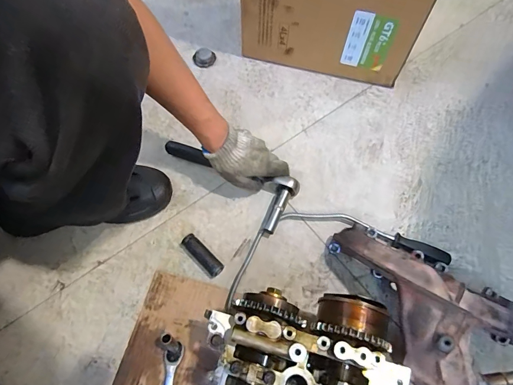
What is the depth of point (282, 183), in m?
0.59
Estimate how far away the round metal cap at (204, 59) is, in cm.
76.4
